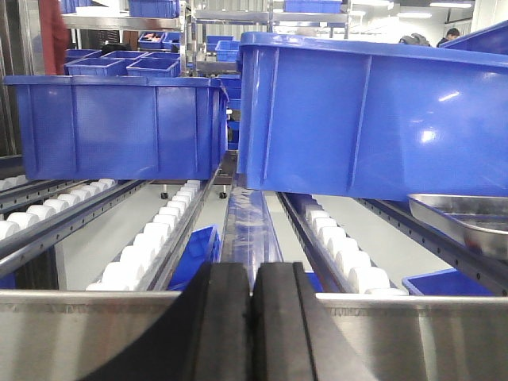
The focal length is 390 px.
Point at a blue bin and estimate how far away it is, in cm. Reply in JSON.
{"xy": [374, 120], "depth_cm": 44.3}
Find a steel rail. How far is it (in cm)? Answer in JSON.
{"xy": [95, 332], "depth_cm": 18.0}
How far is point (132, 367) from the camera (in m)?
0.064
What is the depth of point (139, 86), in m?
0.650
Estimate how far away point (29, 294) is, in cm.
18.4
